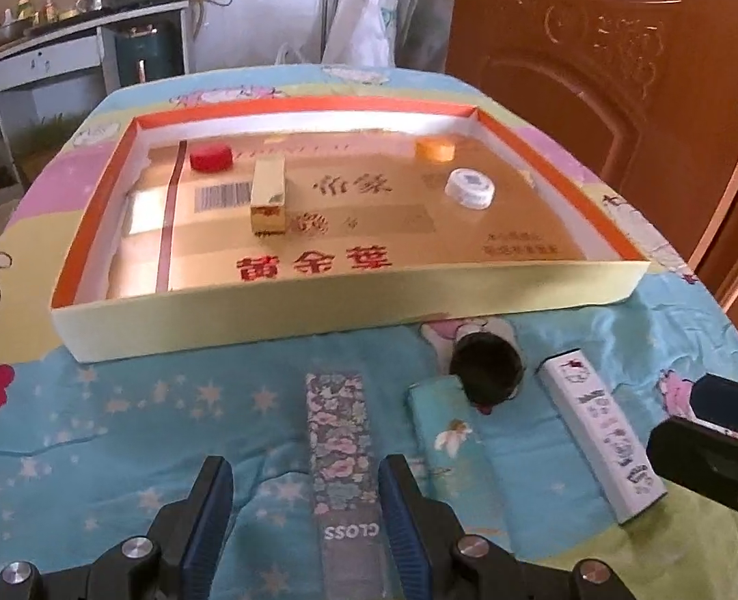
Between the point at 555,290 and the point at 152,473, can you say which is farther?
the point at 555,290

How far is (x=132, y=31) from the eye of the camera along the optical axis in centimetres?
120.7

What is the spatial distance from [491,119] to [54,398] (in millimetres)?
373

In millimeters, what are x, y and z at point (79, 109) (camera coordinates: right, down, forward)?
(-1243, -926, 1424)

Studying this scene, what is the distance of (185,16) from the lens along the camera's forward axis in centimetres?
118.7

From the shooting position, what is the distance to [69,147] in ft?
1.017

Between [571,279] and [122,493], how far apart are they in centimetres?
21.5

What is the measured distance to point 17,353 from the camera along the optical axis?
0.140 meters

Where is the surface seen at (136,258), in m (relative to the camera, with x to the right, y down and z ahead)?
(-0.119, -0.025, 0.194)

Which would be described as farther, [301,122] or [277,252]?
[301,122]

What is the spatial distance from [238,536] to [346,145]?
279mm

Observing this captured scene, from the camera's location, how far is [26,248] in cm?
19.1

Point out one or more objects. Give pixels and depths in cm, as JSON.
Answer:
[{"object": "gold upright carton", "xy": [270, 195], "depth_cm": 21.0}, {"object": "teal fairy-printed flat box", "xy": [456, 448], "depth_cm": 13.4}, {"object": "round black cap", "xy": [487, 370], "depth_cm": 16.5}, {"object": "cartoon-print quilt", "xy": [108, 428], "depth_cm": 12.6}, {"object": "red cap", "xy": [212, 158], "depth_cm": 26.0}, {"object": "flat floral-printed rectangular box", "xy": [345, 482], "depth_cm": 11.3}]

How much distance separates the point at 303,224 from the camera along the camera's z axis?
226 millimetres

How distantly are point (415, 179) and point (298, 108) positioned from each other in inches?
4.77

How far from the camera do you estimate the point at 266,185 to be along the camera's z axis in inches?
8.53

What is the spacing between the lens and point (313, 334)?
17.2cm

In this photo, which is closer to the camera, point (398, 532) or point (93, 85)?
point (398, 532)
